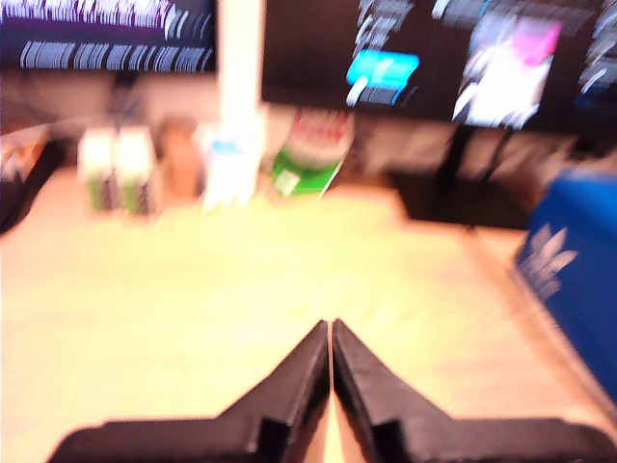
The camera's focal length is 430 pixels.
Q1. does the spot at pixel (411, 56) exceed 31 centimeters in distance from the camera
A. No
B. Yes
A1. B

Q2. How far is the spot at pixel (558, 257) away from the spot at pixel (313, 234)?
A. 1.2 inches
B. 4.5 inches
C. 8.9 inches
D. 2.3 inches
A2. C

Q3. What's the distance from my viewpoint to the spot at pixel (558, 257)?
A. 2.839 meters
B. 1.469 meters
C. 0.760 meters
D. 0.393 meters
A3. D

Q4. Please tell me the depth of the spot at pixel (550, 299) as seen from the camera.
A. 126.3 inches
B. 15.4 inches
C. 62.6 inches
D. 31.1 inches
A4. B

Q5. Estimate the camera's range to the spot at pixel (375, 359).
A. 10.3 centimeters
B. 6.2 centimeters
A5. A

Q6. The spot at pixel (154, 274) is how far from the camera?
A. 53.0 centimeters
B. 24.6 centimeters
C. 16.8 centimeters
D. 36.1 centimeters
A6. D

